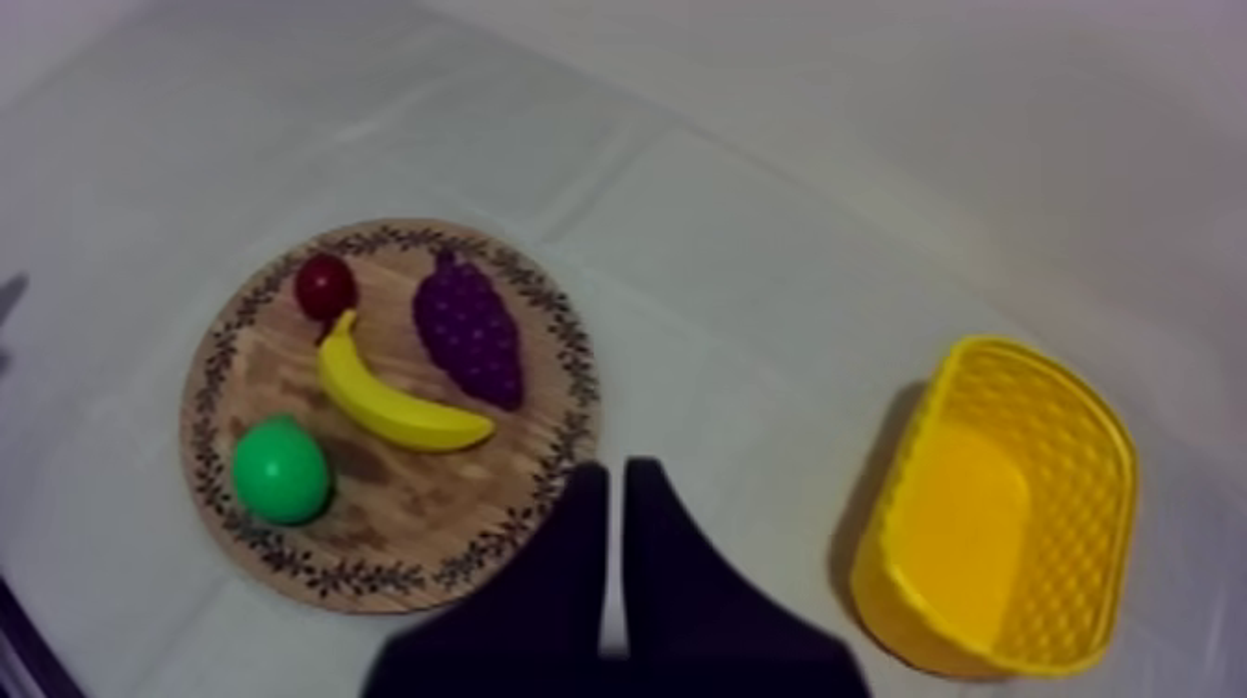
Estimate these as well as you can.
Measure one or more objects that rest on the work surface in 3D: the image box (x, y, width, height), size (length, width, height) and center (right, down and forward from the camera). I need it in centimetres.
- yellow plastic basket: [852, 338, 284, 340], [22.5, 19.2, 10.7], [24.6, 11.5, 42.9] cm

